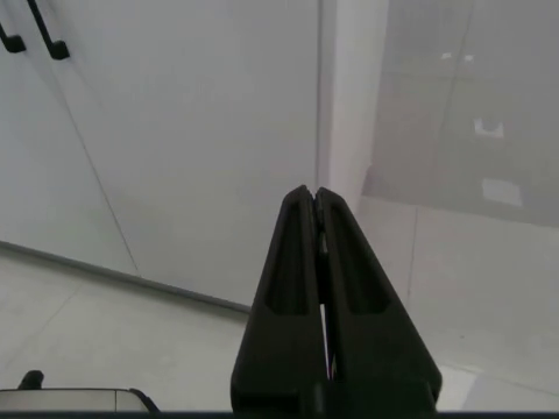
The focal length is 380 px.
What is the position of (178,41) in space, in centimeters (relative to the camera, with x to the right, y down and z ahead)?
(-11.7, -19.6, 44.4)

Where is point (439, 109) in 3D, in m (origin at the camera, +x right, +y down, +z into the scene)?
(0.435, -0.270, 1.018)

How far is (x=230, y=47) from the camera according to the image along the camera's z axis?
429 mm

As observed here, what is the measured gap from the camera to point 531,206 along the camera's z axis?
1120mm

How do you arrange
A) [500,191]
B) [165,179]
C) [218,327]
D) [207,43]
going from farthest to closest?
[500,191], [218,327], [165,179], [207,43]

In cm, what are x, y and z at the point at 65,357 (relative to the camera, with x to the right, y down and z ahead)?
(-44.7, 31.2, 80.3)

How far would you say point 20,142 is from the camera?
0.682 m

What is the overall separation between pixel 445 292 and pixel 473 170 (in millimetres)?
434

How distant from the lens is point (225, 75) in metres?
0.451

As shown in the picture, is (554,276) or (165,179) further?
(554,276)

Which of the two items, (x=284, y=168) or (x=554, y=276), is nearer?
(x=284, y=168)

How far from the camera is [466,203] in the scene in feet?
3.847

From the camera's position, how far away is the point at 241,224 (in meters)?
0.604

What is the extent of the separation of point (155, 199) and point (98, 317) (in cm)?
40.6

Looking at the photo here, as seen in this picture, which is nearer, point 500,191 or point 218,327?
point 218,327

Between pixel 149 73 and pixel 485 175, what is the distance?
98.8 centimetres

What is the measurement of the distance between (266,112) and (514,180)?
933 mm

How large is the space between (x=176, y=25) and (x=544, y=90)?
0.910m

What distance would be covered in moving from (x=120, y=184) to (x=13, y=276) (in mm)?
566

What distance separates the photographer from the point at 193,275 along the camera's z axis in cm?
75.6

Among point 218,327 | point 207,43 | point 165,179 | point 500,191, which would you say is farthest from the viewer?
point 500,191

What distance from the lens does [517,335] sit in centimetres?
77.6

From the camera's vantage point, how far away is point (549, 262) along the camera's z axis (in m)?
0.899
